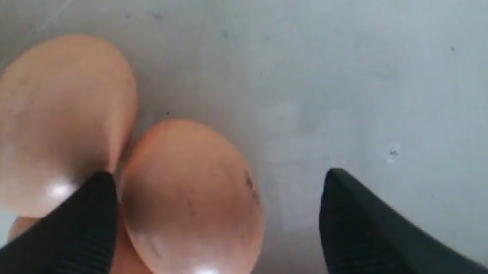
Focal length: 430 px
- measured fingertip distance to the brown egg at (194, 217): 0.8 centimeters
